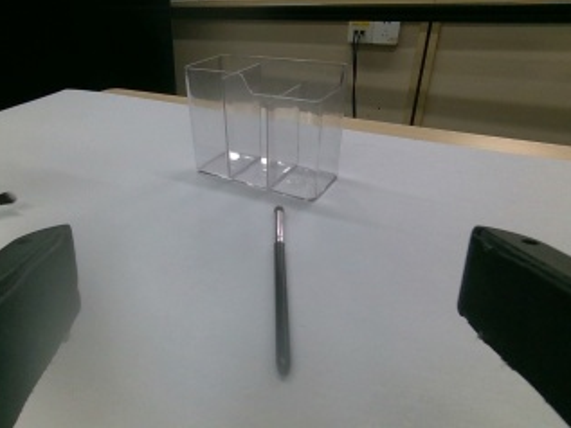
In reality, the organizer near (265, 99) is 13.4 centimetres wide.
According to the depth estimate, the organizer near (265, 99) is 30.3 centimetres from the camera.
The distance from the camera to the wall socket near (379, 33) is 135.5 centimetres.
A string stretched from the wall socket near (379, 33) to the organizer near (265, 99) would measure 127.7 centimetres.
